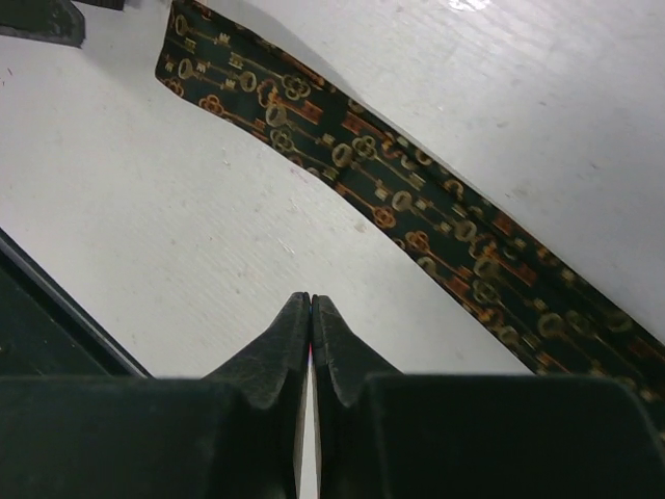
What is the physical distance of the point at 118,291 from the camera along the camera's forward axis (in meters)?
0.307

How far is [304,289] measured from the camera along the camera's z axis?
24.6cm

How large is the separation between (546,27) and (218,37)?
0.143 metres

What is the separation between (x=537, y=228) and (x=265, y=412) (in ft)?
0.542

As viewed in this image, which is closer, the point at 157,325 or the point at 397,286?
the point at 397,286

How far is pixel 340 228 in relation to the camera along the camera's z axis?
0.226 meters

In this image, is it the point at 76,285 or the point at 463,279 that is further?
the point at 76,285

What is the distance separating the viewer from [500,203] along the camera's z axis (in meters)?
0.193

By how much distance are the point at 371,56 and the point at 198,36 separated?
0.088m

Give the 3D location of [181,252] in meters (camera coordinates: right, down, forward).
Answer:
(-0.092, 0.002, 0.273)

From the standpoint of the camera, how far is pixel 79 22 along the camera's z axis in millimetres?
174

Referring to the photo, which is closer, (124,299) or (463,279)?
(463,279)

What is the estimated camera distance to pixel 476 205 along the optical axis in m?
0.193

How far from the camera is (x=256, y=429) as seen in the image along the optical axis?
0.049 metres

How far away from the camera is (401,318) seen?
228 millimetres

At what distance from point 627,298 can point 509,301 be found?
0.146 ft

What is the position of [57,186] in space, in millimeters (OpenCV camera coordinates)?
(-188, -43, 301)

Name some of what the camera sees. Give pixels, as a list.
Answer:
- tie [402, 199]
